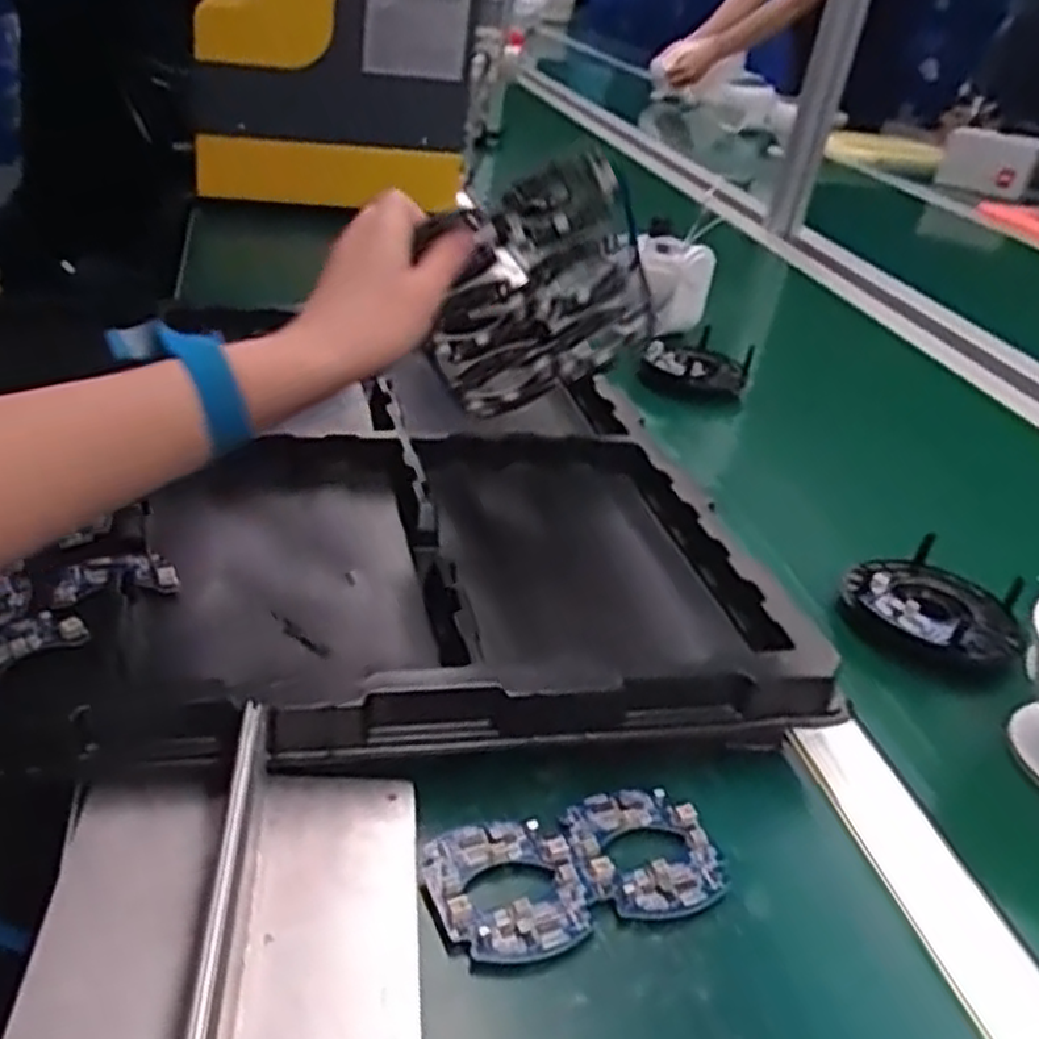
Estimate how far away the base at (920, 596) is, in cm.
60.3
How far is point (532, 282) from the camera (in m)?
0.565
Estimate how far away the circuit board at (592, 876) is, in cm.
41.3
